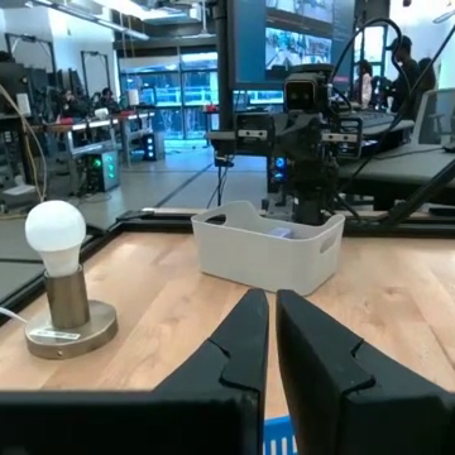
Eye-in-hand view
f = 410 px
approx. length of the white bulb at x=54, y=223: 79 mm
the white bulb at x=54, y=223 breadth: 53 mm
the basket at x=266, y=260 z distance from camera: 533 mm
